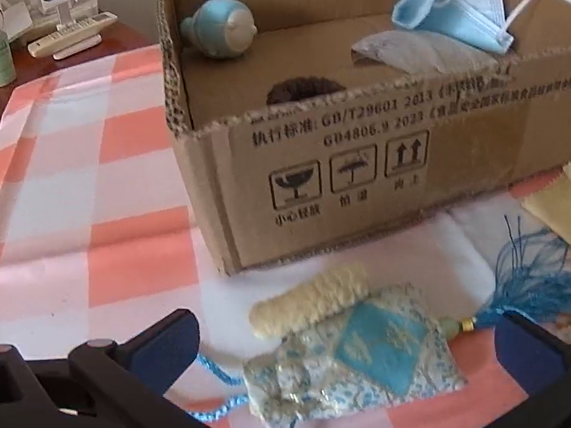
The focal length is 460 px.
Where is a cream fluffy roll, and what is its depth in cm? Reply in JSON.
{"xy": [314, 300], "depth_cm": 15.9}
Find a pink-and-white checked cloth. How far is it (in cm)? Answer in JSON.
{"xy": [74, 173], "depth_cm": 25.3}
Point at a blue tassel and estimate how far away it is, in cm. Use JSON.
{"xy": [547, 285], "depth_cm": 19.4}
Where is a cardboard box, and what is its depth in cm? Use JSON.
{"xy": [416, 154], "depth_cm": 19.5}
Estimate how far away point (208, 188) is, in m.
0.162
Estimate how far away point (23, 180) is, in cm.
24.6
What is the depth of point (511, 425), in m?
0.066
